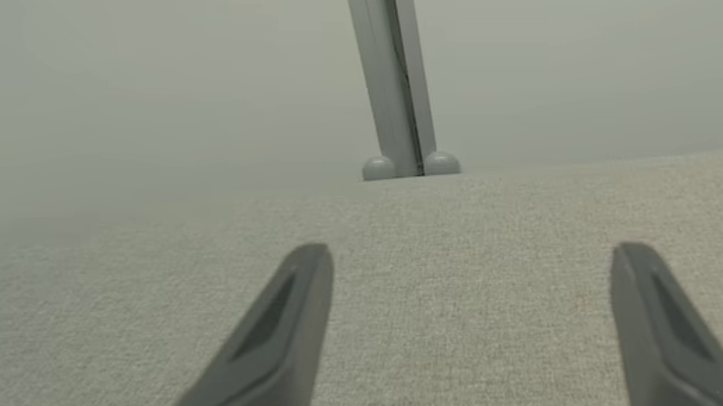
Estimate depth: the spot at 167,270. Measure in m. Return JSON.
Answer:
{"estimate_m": 0.380}
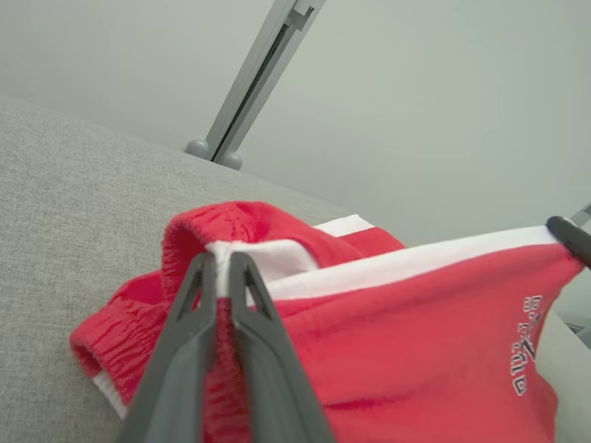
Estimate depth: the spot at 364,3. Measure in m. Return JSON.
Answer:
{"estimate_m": 0.591}
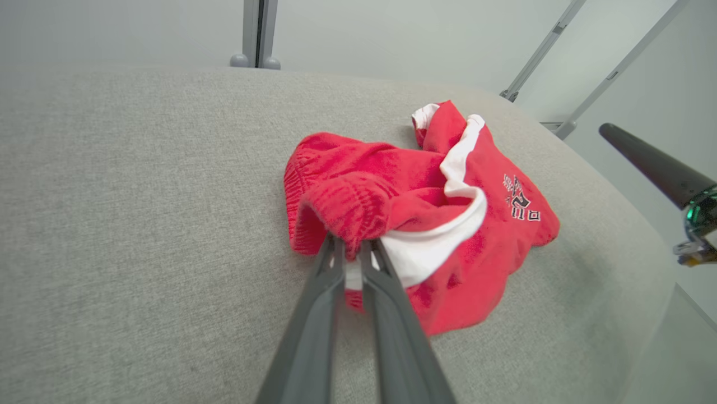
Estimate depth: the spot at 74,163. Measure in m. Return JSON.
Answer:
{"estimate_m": 0.168}
